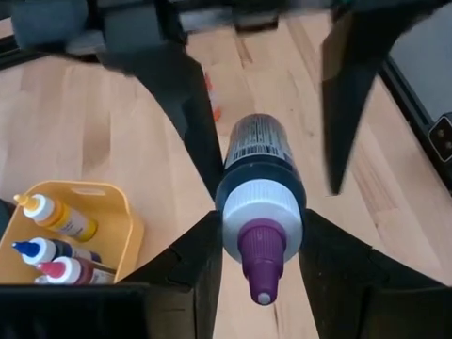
Query: With the gripper opened to 0.6 inches, will the orange-topped bottle fit between the fingers? Return a boolean.
Result: false
Query: Let me know the depth of the yellow tray.
Result: 15.3 inches
Query: depth of the orange-topped bottle
Result: 13.7 inches
